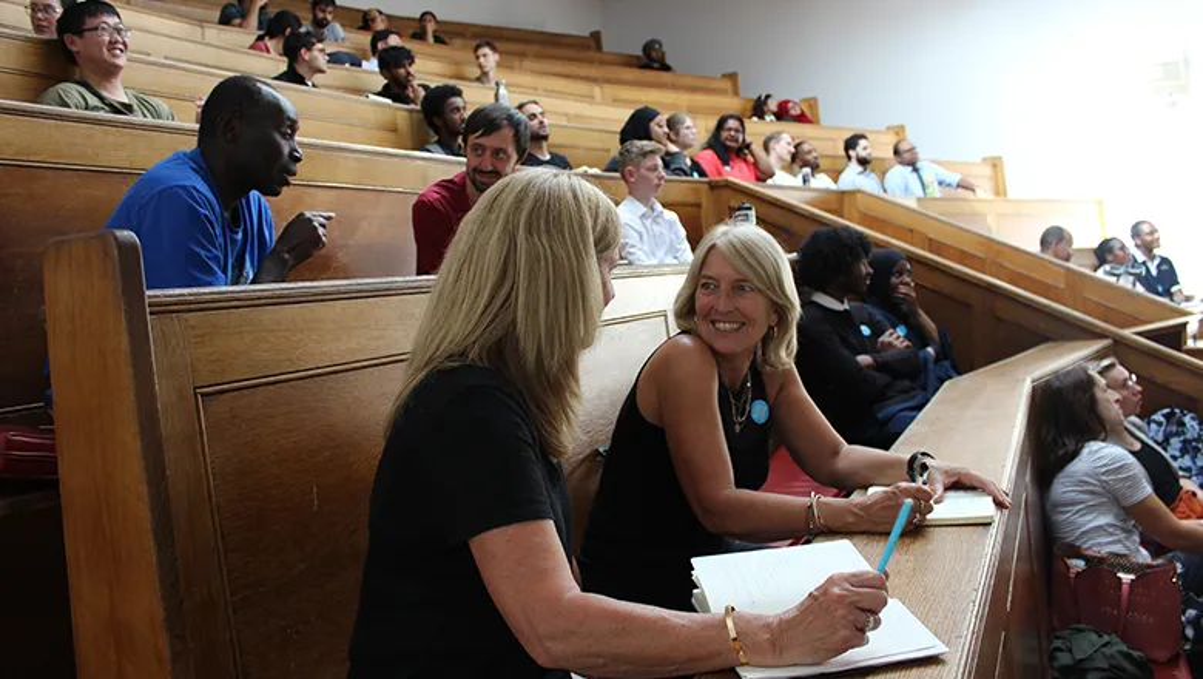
What's the camera's distance to the pink bag located at (1120, 601)?

Around 2.56 m.

What is the Euclidean distance between the pink bag located at (1120, 601) and the black sleeveless top located at (659, 506)?

Around 1.21 m.

Tell me the distance between the blue pen located at (895, 534) and the person leaning on bench located at (733, 439).

Around 0.46 m.

What's the z-distance of the person leaning on bench located at (733, 439) from the camera?

Around 2.09 m.

